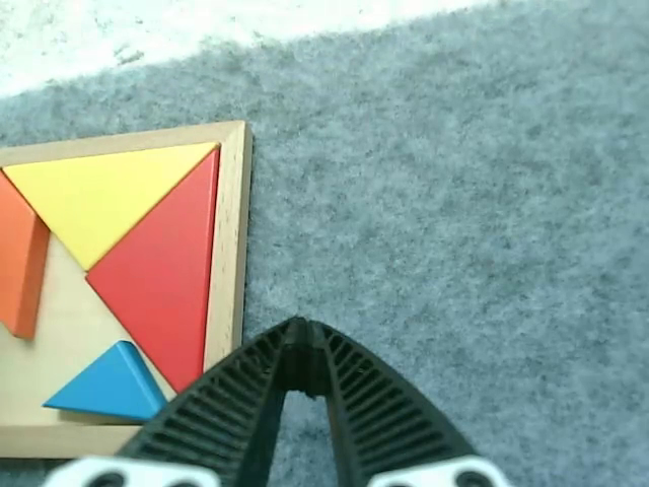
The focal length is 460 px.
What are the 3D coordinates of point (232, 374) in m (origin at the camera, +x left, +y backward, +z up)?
(0.023, -0.104, -0.030)

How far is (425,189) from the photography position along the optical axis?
0.165 meters

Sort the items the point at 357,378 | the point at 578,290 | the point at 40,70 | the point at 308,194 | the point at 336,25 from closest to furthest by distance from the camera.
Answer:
the point at 357,378
the point at 578,290
the point at 308,194
the point at 336,25
the point at 40,70

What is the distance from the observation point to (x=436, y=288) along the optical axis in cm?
15.3

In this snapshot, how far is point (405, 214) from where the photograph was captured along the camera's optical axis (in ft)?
0.535

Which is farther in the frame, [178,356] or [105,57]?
[105,57]

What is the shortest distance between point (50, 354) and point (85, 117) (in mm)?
103

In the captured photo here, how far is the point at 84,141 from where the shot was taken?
19.0 centimetres

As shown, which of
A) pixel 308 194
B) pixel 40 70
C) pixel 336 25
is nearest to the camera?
pixel 308 194

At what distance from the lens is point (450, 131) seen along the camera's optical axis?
17.0 centimetres

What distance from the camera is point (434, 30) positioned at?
0.606 ft

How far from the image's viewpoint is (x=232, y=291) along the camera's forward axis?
0.515 feet

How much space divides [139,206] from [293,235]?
0.198ft

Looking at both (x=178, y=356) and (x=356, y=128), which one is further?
(x=356, y=128)

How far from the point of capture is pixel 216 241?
0.164m

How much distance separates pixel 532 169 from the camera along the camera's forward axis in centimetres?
15.9

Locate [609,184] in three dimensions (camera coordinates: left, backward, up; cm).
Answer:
(-9.1, -15.2, 2.0)

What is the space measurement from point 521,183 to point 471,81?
4.5 centimetres

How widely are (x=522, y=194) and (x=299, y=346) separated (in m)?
0.095

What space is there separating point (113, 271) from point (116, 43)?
0.381ft

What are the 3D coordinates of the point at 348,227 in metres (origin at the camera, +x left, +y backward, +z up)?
(-0.005, -0.165, 0.006)

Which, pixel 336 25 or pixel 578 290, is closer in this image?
pixel 578 290

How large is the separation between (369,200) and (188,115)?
0.289 feet
